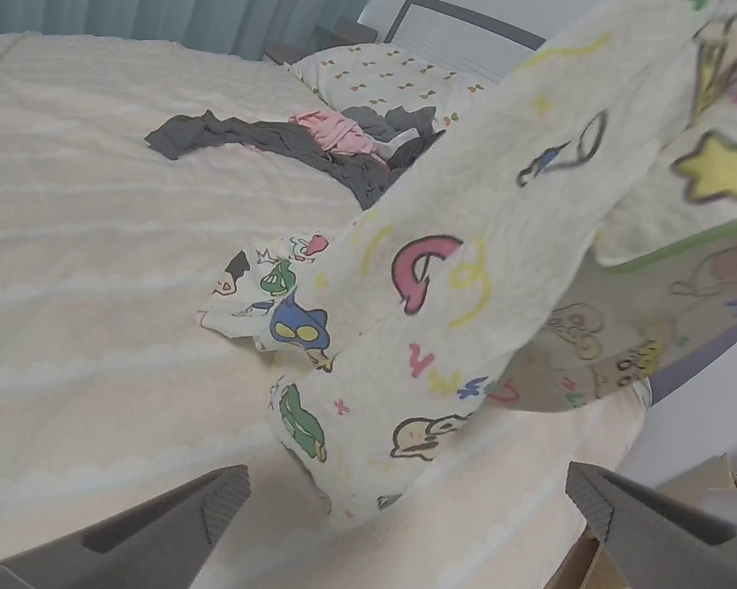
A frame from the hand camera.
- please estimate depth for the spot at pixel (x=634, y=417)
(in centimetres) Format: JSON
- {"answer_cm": 44.6}
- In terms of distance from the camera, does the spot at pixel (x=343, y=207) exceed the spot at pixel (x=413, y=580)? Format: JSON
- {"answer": true}
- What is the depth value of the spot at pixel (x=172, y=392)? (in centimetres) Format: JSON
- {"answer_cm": 21.2}
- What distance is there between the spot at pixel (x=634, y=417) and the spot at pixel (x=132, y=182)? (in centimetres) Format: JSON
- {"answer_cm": 82.1}
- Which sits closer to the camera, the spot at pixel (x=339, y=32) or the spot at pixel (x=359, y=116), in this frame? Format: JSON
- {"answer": "spot at pixel (x=359, y=116)"}
